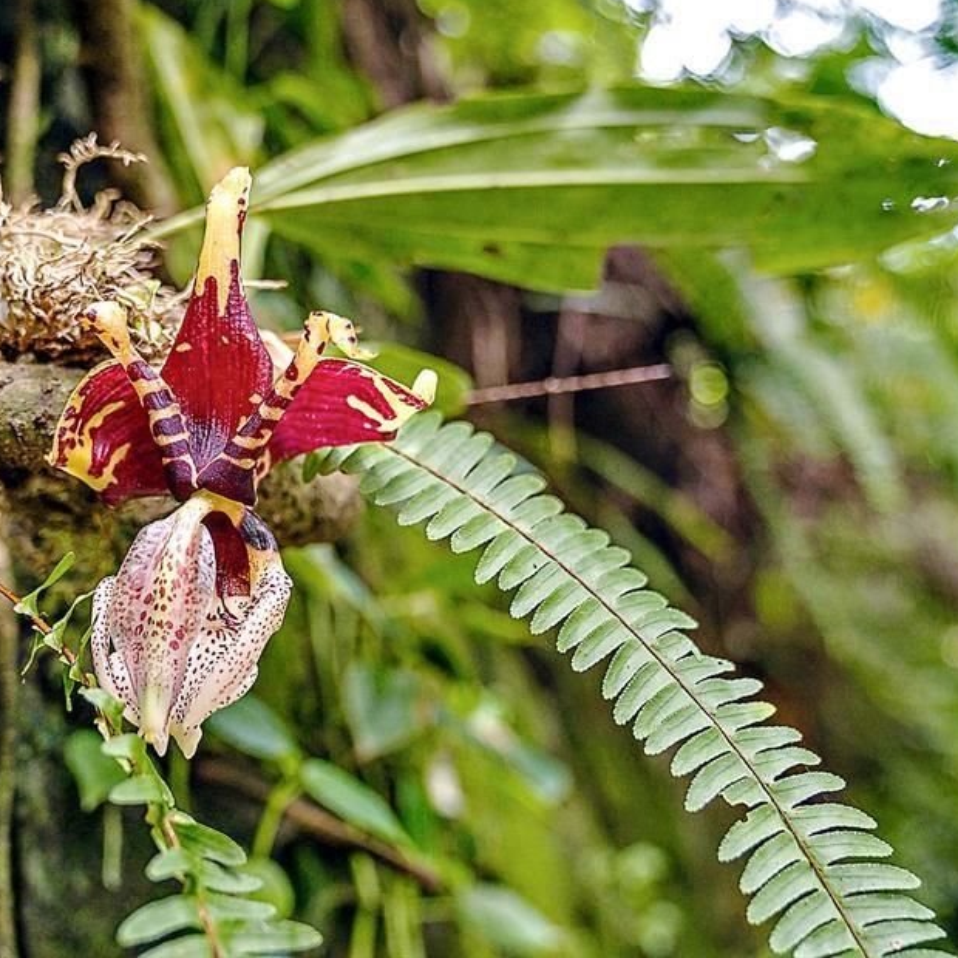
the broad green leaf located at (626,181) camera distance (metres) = 0.655
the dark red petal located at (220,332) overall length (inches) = 3.1
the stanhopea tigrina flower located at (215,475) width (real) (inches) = 3.5
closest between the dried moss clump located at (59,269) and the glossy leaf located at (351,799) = dried moss clump
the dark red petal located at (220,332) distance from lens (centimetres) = 48.9
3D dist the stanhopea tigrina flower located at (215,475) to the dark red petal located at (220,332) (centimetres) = 3.9
